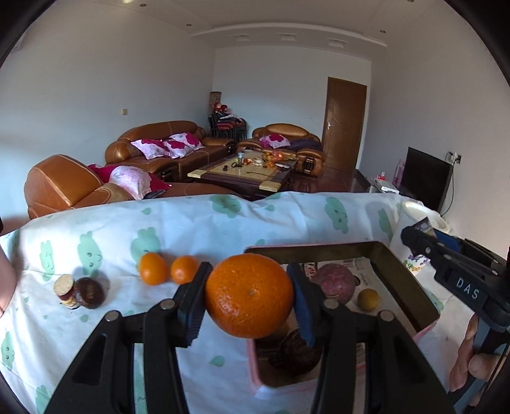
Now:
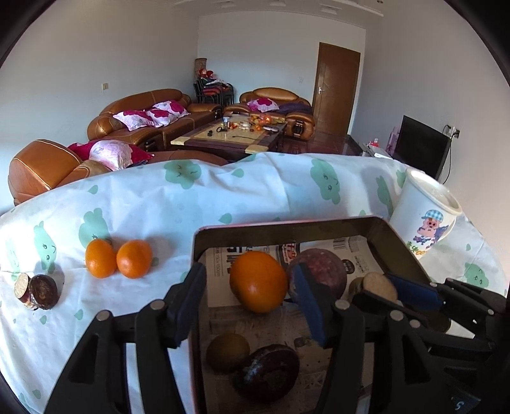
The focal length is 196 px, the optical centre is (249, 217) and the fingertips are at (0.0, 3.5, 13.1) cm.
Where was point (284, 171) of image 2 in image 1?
[304, 208]
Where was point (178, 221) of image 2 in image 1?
[222, 243]
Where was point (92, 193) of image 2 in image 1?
[146, 214]
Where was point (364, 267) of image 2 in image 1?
[367, 281]
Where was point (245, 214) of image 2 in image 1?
[275, 239]
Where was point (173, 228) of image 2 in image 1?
[218, 249]
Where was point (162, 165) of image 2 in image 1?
[207, 197]
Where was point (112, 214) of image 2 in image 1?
[165, 233]
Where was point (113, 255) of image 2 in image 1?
[166, 267]
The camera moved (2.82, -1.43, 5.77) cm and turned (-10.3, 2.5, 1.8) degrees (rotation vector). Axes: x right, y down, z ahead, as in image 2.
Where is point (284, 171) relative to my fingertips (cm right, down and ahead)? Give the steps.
Same point in image 1: (304, 208)
Lens distortion: too large to triangulate
Estimated depth ~ 22.8 cm
Right of the camera ~ 4.2 cm
Down from the camera ~ -5.5 cm
From the fingertips = (right, down, depth) - fingertips = (4.2, -5.5, 22.8) - (0.0, 3.5, 13.1) = (4.2, -9.0, 9.7) cm
Between the fingers? no
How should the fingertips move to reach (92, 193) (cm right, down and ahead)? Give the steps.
Same point in image 1: (146, 214)
Lens distortion: too large to triangulate
Estimated depth ~ 16.7 cm
Right of the camera ~ -17.7 cm
Down from the camera ~ -2.8 cm
From the fingertips = (right, down, depth) - fingertips = (-17.7, -2.8, 16.7) - (0.0, 3.5, 13.1) = (-17.7, -6.3, 3.6) cm
Between the fingers? no
